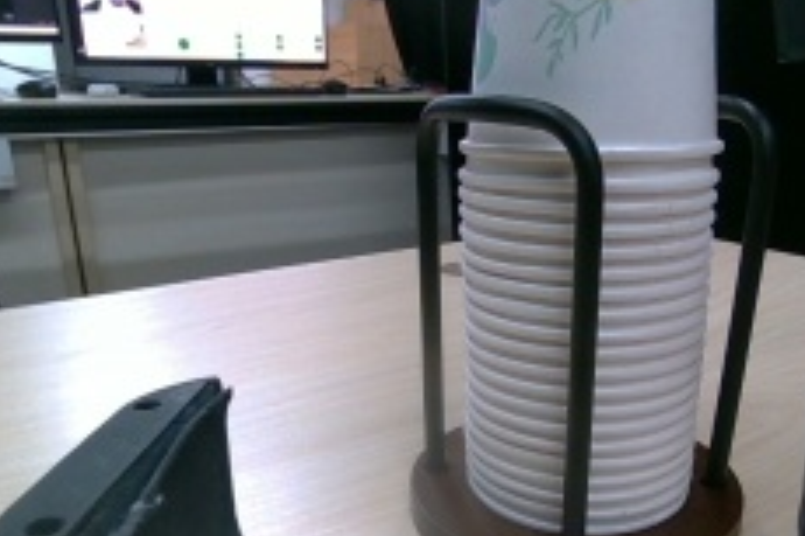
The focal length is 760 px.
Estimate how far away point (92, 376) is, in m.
0.359
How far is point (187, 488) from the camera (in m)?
0.079
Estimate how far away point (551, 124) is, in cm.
17.3
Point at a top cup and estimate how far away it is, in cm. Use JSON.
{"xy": [596, 36], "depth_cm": 17.7}
